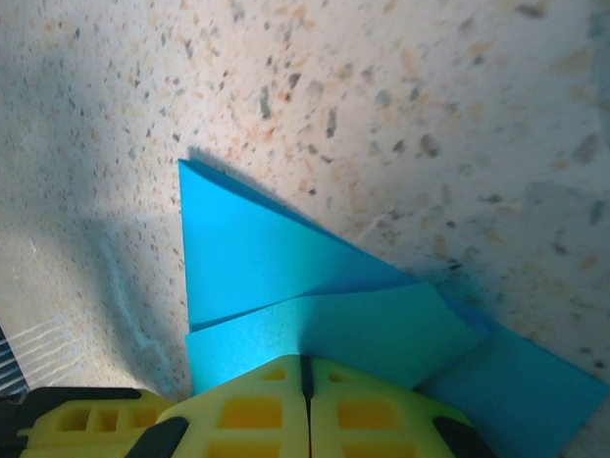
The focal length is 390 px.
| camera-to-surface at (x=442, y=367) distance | 6.6 cm |
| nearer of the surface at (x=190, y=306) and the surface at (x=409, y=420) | the surface at (x=409, y=420) |
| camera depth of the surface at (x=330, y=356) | 8.4 cm |
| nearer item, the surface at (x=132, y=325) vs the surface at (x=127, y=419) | the surface at (x=127, y=419) |
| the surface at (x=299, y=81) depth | 6.8 cm |
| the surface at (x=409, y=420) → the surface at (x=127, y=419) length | 12.2 cm |
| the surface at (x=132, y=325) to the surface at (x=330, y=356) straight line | 12.2 cm |
